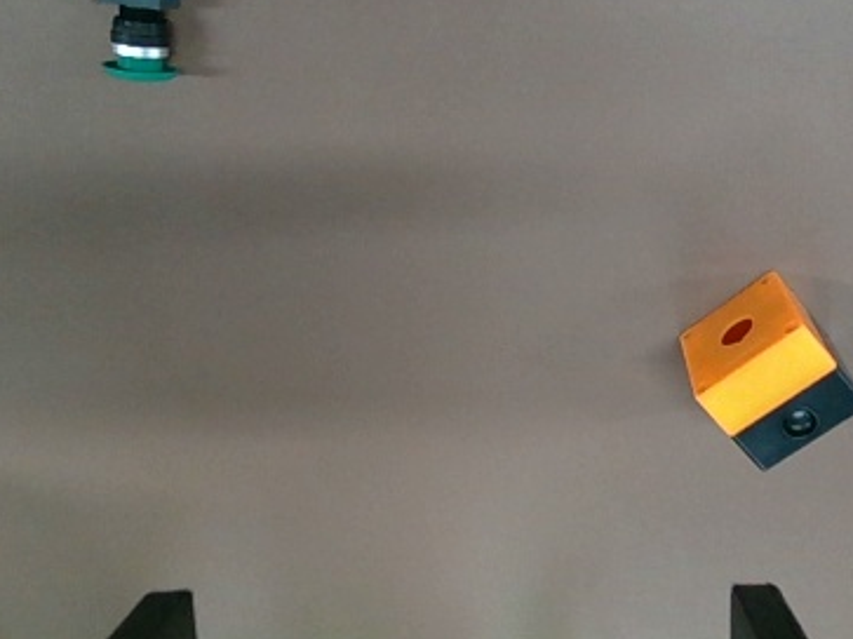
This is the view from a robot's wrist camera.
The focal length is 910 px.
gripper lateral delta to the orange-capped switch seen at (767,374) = right 14.6 centimetres
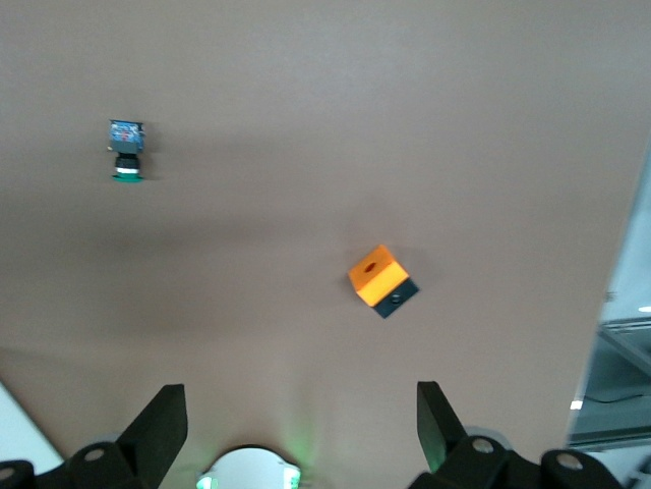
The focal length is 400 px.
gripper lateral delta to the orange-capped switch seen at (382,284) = right 9.4 centimetres
